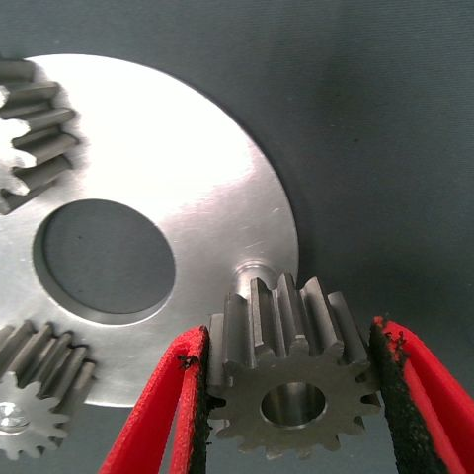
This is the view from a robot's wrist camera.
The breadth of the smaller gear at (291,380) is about 1.4 in.
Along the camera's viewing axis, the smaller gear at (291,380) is 3.3 in out.
